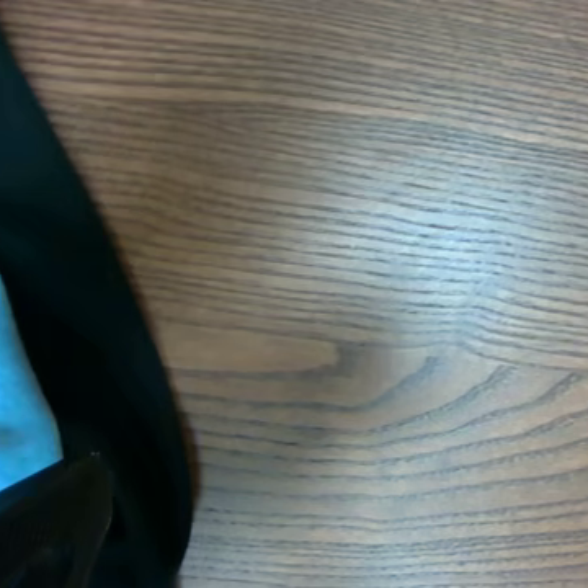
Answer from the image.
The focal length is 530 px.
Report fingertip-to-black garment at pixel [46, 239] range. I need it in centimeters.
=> 14.9 cm.
